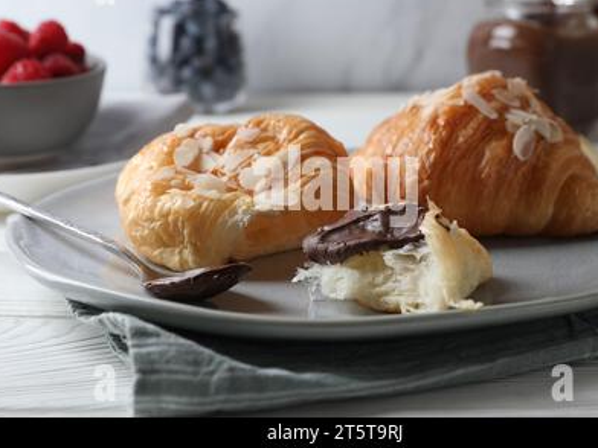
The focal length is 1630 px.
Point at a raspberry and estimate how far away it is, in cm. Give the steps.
Pixel: (25, 72)
Edge pixels: (2, 78), (46, 69)
Size in the image = sqrt((46 - 2)^2 + (78 - 69)^2) = 45 px
True size: about 2.4 cm
Depth = focal length * true size / size in the image = 1630 * 2.4 / 45 = 86.9 cm
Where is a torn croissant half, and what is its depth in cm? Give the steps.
Pixel: (397, 262)
Edge pixels: (307, 255), (491, 268)
Size in the image = sqrt((491 - 307)^2 + (268 - 255)^2) = 184 px
True size: about 7.6 cm
Depth = focal length * true size / size in the image = 1630 * 7.6 / 184 = 67.3 cm
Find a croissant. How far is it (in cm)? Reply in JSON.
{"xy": [496, 160], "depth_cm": 75.2}
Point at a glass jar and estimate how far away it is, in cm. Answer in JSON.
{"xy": [546, 38], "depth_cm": 94.7}
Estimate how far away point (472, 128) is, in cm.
75.7
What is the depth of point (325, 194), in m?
0.735
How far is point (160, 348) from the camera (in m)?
0.630
